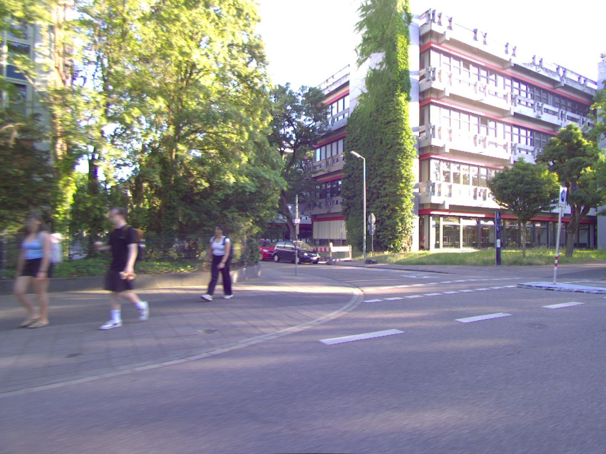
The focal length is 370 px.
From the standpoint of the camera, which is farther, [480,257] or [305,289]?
[480,257]

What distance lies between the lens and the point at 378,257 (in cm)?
2511

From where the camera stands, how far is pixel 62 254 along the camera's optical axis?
6282mm

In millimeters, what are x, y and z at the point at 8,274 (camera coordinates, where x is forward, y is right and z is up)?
(9732, -7431, -1150)

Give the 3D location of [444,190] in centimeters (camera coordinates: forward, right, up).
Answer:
(2985, 1149, 281)

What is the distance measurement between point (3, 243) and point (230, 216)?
5432mm

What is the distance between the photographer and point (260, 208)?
12.7m

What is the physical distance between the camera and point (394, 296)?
10.0 m

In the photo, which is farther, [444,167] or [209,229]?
[444,167]

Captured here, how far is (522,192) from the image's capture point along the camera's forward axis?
19.8m

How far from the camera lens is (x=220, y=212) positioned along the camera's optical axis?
37.4ft

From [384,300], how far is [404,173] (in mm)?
19047

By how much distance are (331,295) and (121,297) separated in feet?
18.5

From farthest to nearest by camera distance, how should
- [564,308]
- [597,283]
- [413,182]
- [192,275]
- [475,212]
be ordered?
1. [475,212]
2. [413,182]
3. [597,283]
4. [192,275]
5. [564,308]

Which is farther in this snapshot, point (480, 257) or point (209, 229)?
point (480, 257)

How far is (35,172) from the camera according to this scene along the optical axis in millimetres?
9539

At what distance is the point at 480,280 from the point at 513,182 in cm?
999

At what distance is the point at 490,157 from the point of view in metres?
32.4

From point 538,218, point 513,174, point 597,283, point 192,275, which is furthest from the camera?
point 538,218

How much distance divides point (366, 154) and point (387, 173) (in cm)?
374

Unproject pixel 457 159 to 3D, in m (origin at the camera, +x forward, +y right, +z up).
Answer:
(30.31, 12.78, 5.37)

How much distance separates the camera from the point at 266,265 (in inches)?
893

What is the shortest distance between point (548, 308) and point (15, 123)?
1382 centimetres
